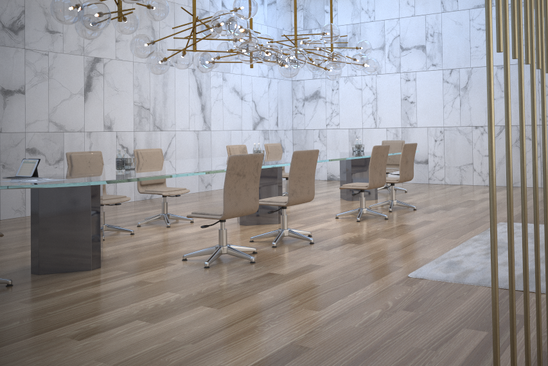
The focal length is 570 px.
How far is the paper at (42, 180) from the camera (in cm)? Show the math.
Edge pixels: (12, 181), (65, 179)
Actual span ≈ 41.2 cm
Span in the image = √((65 − 12)² + (181 − 179)²) = 53 px
Depth = focal length × actual span ÷ span in the image = 570 × 41.2 ÷ 53 = 443.1 cm
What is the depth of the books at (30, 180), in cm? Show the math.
Edge pixels: (10, 180), (55, 180)
Actual span ≈ 36.0 cm
Span in the image = 55 − 10 = 45 px
Depth = focal length × actual span ÷ span in the image = 570 × 36.0 ÷ 45 = 456.0 cm
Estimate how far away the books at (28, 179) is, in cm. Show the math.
Edge pixels: (10, 179), (45, 179)
Actual span ≈ 27.8 cm
Span in the image = 45 − 10 = 35 px
Depth = focal length × actual span ÷ span in the image = 570 × 27.8 ÷ 35 = 452.7 cm
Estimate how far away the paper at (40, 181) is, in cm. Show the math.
Edge pixels: (18, 181), (64, 179)
Actual span ≈ 36.5 cm
Span in the image = √((64 − 18)² + (181 − 179)²) = 46 px
Depth = focal length × actual span ÷ span in the image = 570 × 36.5 ÷ 46 = 452.3 cm
